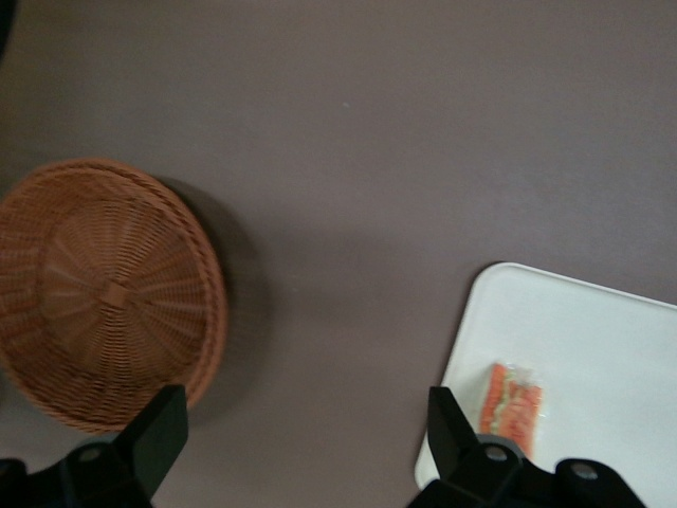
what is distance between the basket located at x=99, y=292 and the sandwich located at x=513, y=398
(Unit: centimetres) Just about 45.0 cm.
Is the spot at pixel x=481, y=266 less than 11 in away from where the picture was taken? nope
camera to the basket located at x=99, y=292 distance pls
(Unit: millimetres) Looks like 460 mm.
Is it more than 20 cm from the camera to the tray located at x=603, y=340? yep
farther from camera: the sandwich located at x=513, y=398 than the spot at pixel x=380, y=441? nope
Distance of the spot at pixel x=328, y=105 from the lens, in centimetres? Close to 41.1 cm.
